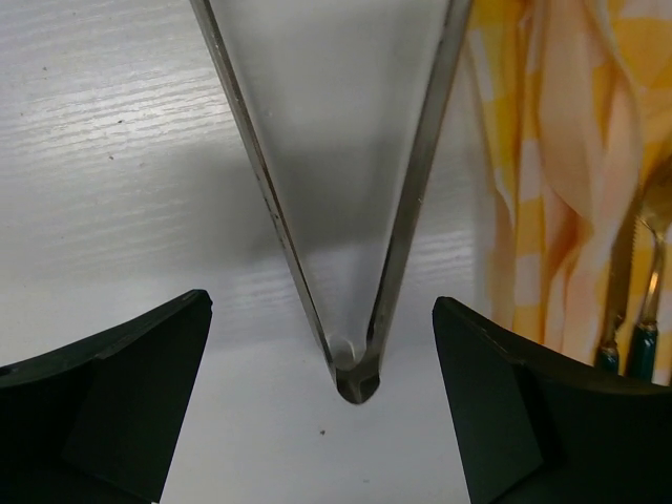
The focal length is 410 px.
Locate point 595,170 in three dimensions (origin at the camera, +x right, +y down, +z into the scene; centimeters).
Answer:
(9.9, -3.3, 15.6)

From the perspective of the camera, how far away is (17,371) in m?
0.077

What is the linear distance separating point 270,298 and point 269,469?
0.106 m

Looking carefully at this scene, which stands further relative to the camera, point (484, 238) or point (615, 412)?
point (484, 238)

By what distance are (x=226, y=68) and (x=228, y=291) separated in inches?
3.58

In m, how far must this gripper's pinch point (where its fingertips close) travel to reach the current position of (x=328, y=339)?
0.055

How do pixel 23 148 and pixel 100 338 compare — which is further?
pixel 23 148

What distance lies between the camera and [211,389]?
20.1 cm

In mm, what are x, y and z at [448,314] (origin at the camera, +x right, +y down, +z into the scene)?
(36, 19, 130)

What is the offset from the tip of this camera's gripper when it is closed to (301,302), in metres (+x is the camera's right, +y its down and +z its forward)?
(-0.010, 0.005, 0.040)

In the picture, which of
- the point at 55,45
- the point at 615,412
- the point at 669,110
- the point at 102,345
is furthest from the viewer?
the point at 669,110

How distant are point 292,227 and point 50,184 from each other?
94mm

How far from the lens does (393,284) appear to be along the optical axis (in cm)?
19.2

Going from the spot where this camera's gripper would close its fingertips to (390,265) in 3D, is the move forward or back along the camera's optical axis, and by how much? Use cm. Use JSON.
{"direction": "forward", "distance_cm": 3.9}

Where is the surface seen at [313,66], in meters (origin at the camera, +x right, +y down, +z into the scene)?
(-0.008, -0.071, 0.154)

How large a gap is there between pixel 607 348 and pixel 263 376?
17.8 centimetres

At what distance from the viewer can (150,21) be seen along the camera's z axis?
14.2cm

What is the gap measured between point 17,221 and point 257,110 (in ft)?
0.342

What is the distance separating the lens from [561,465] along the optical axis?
0.069 m

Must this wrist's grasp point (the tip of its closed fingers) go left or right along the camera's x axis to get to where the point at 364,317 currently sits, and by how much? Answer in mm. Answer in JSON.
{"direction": "right", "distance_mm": 20}

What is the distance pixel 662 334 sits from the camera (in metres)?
0.219

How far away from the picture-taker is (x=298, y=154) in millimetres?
165

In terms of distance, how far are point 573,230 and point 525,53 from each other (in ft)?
0.248

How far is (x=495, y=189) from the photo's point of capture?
0.589ft

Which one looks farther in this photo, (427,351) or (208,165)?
(427,351)

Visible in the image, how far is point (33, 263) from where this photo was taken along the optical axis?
167mm

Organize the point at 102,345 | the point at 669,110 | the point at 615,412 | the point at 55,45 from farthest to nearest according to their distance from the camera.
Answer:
the point at 669,110 > the point at 55,45 > the point at 102,345 > the point at 615,412
